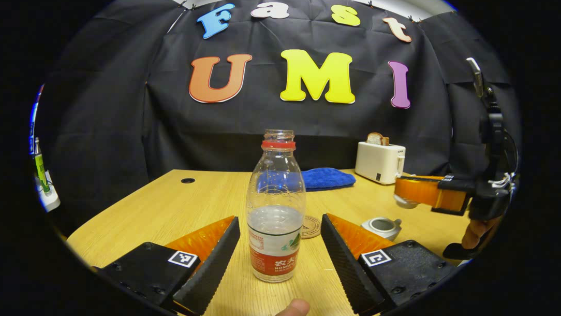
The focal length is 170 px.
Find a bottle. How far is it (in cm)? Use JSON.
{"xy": [276, 187], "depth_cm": 13.4}
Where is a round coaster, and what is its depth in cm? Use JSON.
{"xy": [311, 230], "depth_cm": 27.1}
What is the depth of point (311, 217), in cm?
31.6
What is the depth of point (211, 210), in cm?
32.9
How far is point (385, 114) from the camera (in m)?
0.660
